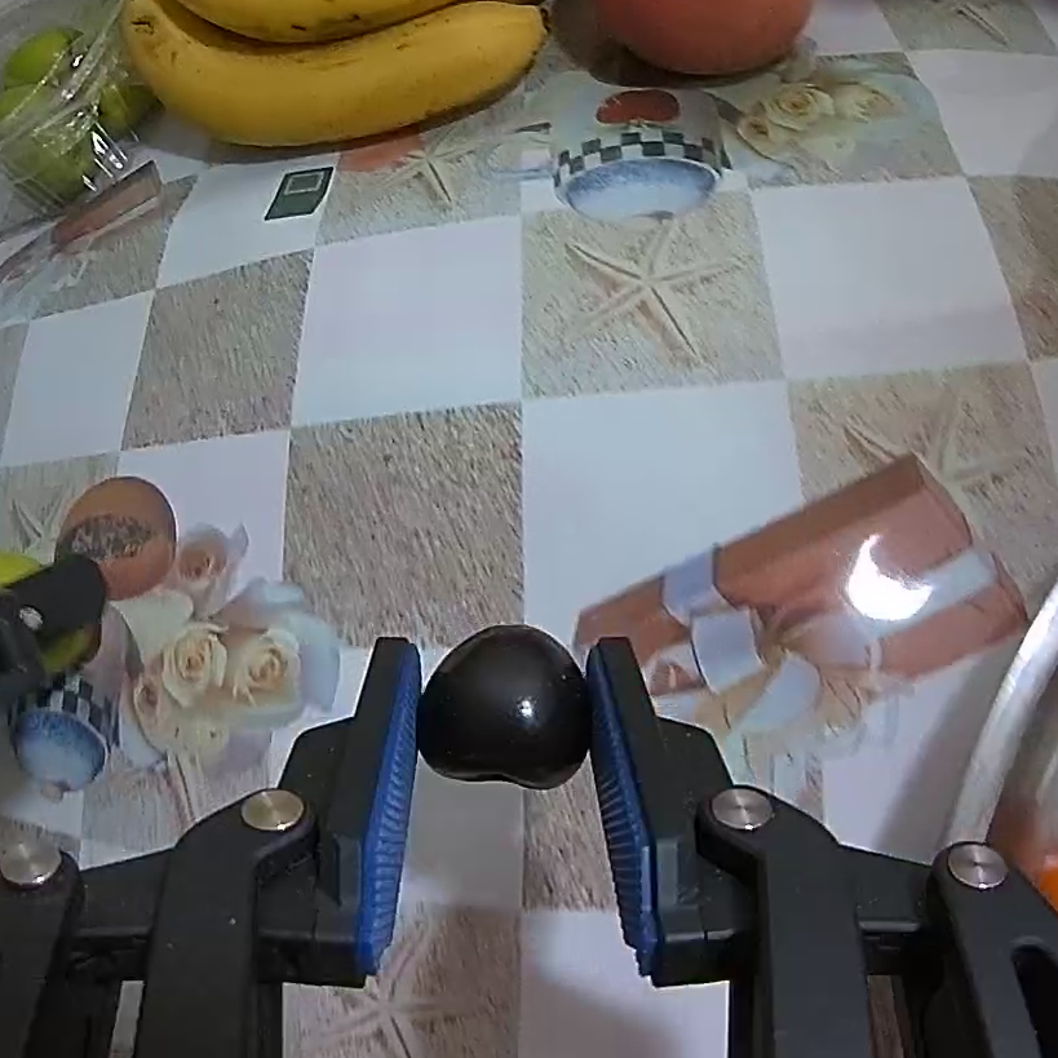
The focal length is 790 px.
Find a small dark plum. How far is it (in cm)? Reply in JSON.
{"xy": [504, 705], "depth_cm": 10.8}
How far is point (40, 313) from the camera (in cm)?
27.6
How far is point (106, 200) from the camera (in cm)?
29.6
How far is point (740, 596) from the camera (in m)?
0.17
